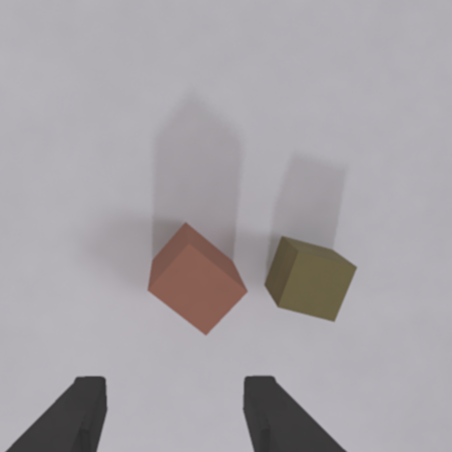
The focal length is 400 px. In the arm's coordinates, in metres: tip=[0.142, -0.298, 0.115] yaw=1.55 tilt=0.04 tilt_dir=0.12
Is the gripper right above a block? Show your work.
Block: at (195, 280)
Going straight down, the gripper lands at: (173, 288)
Gap right in the picture ≈ 0.010 m
Gap up in the picture ≈ 0.003 m
Picture right, in the arm's axes = (cos(yaw), sin(yaw)) = (cos(1.55), sin(1.55)) = (0.021, 1.000)
Picture up, in the arm's axes = (-sin(yaw), cos(yaw)) = (-1.000, 0.021)
Move = gap right × picture right + gap up × picture up = 0.010 × (0.021, 1.000) + 0.003 × (-1.000, 0.021) = (-0.003, 0.010) m
New position = tip + move = (0.142, -0.298) + (-0.003, 0.010) = (0.139, -0.288) m
Length of the move = √((-0.003)² + 0.010²) = 0.010 m
Lined up (within 0.02 m)? 0.010 < 0.02, so yes
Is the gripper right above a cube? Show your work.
Cube: at (309, 279)
Going straight down, the gripper lands at: (173, 288)
Gap right in the picture ≈ 0.062 m
Gap up in the picture ≈ -0.002 m
Picture right, in the arm's axes = (cos(yaw), sin(yaw)) = (cos(1.55), sin(1.55)) = (0.021, 1.000)
Picture up, in the arm's axes = (-sin(yaw), cos(yaw)) = (-1.000, 0.021)
Move = gap right × picture right + gap up × picture up = 0.062 × (0.021, 1.000) + (-0.002) × (-1.000, 0.021) = (0.003, 0.062) m
New position = tip + move = (0.142, -0.298) + (0.003, 0.062) = (0.145, -0.236) m
Length of the move = √(0.003² + 0.062²) = 0.062 m
Lined up (within 0.02 m)? 0.062 ≥ 0.02, so no
